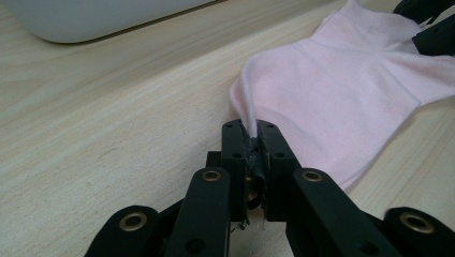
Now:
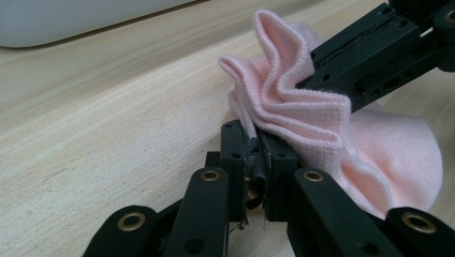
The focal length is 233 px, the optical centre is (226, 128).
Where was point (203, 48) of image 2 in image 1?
[234, 42]
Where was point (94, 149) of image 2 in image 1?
[140, 132]
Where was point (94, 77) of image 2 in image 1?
[136, 68]
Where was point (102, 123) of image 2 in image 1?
[145, 109]
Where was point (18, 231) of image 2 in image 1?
[81, 201]
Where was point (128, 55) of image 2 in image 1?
[165, 48]
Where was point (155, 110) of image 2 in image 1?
[192, 98]
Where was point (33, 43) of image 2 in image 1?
[83, 38]
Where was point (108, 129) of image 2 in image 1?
[151, 114]
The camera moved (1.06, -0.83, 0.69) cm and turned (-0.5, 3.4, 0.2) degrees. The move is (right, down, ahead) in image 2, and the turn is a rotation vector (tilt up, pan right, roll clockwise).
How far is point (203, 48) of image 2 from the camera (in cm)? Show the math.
Match in image 1: (234, 42)
Lens distortion: small
With the camera's turn undone = (234, 42) rotated by (0.5, -3.4, -0.2) degrees = (220, 40)
Disparity in x = 220 - 203 = 17 px
Pixels from centre = 220 - 226 = -6 px
Depth = (focal length * move right - pixels from centre * move ahead) / disparity = (233 * 1.06 - (-6) * 0.69) / 17 = (246.98 - (-4.14)) / 17 = 251.12 / 17 = 14.8 cm
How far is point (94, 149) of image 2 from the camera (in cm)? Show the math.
Match in image 1: (140, 132)
Lens distortion: small
With the camera's turn undone = (140, 132) rotated by (0.5, -3.4, -0.2) degrees = (124, 130)
Disparity in x = 124 - 94 = 30 px
Pixels from centre = 124 - 226 = -102 px
Depth = (focal length * move right - pixels from centre * move ahead) / disparity = (233 * 1.06 - (-102) * 0.69) / 30 = (246.98 - (-70.38)) / 30 = 317.36 / 30 = 10.6 cm
